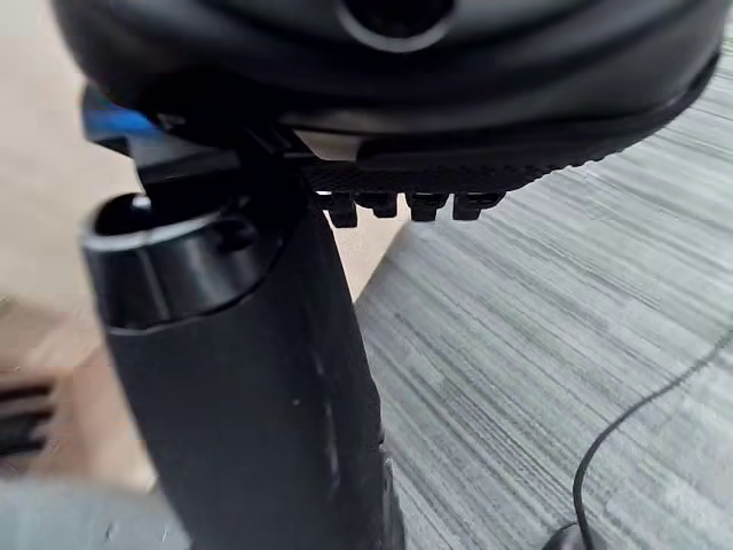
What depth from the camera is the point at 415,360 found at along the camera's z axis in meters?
0.648

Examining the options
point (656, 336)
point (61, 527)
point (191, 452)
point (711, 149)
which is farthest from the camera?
point (711, 149)

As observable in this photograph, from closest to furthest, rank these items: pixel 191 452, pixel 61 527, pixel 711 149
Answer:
pixel 191 452
pixel 61 527
pixel 711 149

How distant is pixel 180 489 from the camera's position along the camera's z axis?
5.6 centimetres

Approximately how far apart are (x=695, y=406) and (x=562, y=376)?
16.7cm

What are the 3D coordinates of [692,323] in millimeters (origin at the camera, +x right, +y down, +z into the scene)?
(477, 64, 521)

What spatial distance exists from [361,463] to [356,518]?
13 millimetres

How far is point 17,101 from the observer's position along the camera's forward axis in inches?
11.51

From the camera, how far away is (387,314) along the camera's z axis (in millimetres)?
709

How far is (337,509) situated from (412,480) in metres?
0.575

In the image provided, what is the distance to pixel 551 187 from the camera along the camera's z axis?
702mm

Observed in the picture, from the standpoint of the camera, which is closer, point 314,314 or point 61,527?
point 314,314

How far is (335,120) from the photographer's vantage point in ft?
0.161

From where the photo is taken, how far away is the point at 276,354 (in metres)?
0.053

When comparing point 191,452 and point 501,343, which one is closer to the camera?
point 191,452

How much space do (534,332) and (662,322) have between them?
0.183 meters

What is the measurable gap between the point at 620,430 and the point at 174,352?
622mm

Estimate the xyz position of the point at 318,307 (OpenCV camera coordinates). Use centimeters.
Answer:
(-1.0, 0.5, 6.0)

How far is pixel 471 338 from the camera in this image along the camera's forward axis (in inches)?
24.76

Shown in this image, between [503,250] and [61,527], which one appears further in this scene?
[503,250]

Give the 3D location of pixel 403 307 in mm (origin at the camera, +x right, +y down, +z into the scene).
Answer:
(56, 55, 703)

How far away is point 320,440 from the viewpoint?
2.37 inches

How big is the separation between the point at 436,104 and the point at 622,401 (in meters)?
0.619
